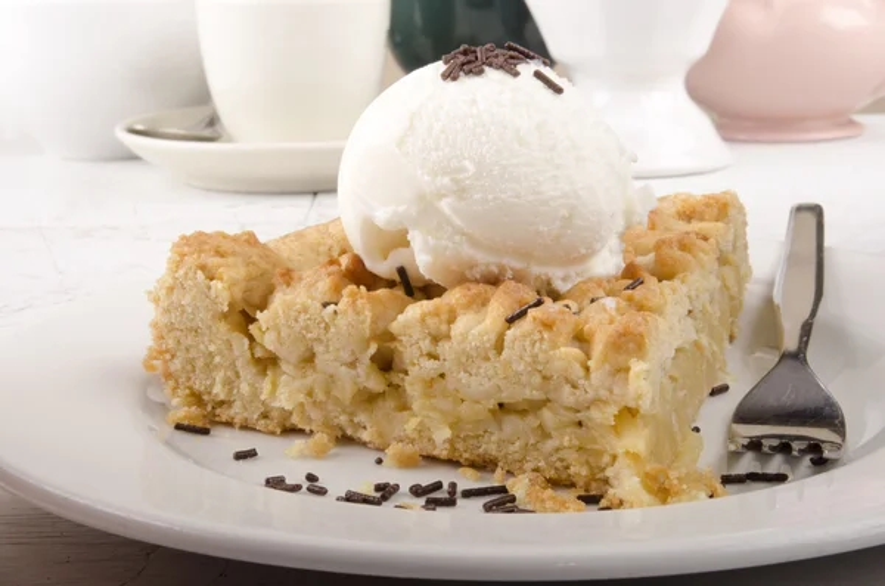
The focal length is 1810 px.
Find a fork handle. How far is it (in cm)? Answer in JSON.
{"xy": [800, 278], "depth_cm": 42.7}
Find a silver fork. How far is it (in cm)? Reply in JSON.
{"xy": [791, 378], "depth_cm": 37.2}
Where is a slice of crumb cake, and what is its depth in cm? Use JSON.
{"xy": [468, 353], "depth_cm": 35.2}
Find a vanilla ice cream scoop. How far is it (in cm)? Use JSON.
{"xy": [486, 182], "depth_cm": 36.9}
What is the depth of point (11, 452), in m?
0.322
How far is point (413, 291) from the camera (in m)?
0.376
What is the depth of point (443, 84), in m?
0.378
